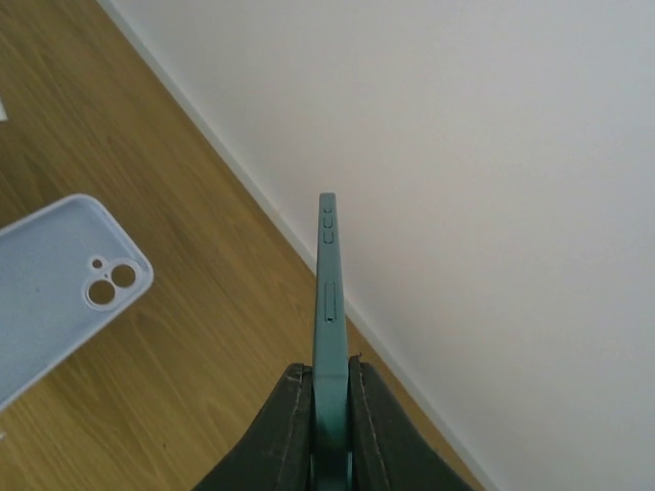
Weighing the spot at (567, 106) against the spot at (299, 99) for camera distance, the nearer is the spot at (567, 106).
Measured point to point, the spot at (532, 54) and the spot at (541, 345) are 315 mm apart.
The camera is separated from the spot at (514, 86) by 373 mm.
The z-distance from the camera to the spot at (532, 54) is 356 mm.
For the spot at (541, 345) versus the spot at (25, 421), closer to the camera is the spot at (25, 421).
The distance between the lens and the spot at (241, 337) is 442 mm.
